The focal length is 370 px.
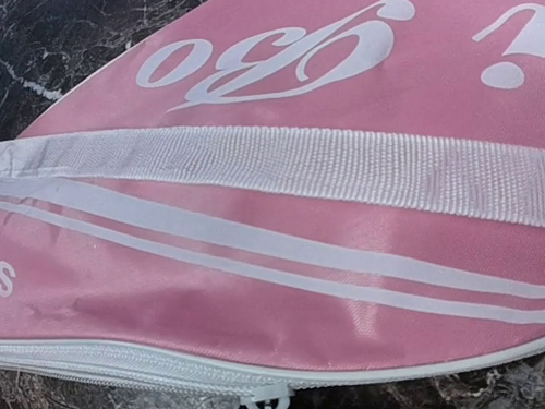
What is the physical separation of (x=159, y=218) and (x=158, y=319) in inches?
1.22

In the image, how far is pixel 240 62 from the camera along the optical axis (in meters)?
0.130

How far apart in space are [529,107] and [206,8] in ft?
0.458

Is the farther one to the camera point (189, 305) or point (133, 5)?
point (133, 5)

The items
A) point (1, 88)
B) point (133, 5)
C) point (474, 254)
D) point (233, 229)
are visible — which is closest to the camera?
point (474, 254)

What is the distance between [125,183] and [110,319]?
0.153 feet

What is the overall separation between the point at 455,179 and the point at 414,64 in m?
0.043

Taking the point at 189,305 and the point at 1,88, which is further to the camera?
the point at 1,88

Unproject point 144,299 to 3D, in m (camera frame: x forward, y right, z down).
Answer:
(0.100, -0.037, 0.027)

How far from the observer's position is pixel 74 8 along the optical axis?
0.232 m

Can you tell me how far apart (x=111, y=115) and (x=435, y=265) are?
0.433ft

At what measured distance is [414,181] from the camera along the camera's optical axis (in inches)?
3.58

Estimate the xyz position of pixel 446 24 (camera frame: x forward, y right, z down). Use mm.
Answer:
(111, 61, -63)

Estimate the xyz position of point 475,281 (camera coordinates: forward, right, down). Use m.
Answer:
(0.077, 0.047, 0.017)

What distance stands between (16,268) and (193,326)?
0.290 ft

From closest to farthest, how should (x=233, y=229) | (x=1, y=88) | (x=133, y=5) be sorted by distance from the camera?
(x=233, y=229)
(x=133, y=5)
(x=1, y=88)

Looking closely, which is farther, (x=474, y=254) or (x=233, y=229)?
(x=233, y=229)

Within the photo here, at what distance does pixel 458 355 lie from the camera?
2.84 inches

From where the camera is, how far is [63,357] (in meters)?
0.100

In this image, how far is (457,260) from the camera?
0.262ft

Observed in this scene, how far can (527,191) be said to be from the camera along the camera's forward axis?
0.081 m

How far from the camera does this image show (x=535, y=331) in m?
0.068

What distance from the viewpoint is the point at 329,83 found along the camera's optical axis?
0.114m
